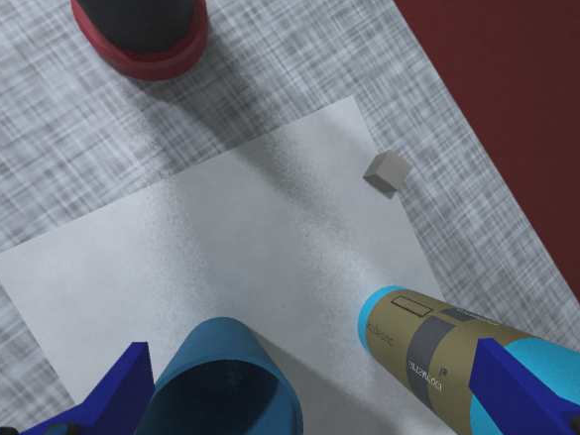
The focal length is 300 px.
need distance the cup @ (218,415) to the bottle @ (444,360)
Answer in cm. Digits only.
15.6
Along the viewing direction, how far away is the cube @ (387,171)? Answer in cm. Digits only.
25.1
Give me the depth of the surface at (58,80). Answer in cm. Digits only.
22.2
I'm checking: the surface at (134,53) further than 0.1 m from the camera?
Yep
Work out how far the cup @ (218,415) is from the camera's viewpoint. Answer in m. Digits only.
0.215
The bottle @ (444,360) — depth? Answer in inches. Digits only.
6.8
